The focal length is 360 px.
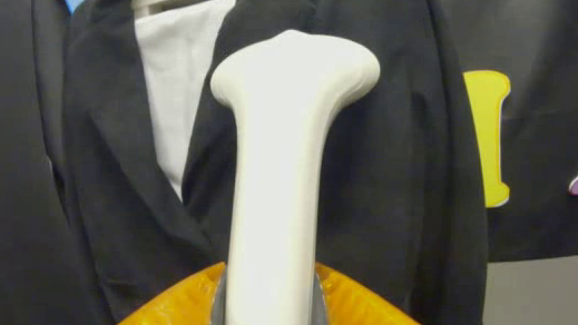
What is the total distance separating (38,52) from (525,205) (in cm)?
130.6

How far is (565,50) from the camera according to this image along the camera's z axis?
51.7 centimetres

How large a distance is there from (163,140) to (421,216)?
240 millimetres

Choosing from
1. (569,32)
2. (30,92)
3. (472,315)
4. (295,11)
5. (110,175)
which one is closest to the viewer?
(295,11)

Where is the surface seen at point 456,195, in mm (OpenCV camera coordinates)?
(142, 35, 282)

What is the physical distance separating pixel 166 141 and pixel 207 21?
132 millimetres

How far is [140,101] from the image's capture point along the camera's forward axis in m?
0.318

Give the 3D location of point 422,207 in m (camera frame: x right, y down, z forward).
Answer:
(0.104, 0.042, 0.265)

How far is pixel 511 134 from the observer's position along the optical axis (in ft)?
1.952

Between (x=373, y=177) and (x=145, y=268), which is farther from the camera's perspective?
(x=145, y=268)

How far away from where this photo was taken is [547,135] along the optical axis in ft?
1.883

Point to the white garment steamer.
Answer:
(273,217)

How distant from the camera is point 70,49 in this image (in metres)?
0.315

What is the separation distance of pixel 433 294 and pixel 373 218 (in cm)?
12.5

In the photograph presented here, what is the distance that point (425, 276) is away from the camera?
0.288 meters

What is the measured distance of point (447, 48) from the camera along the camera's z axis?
0.867 ft

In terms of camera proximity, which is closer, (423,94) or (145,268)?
(423,94)

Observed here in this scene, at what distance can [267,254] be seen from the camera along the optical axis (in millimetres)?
115
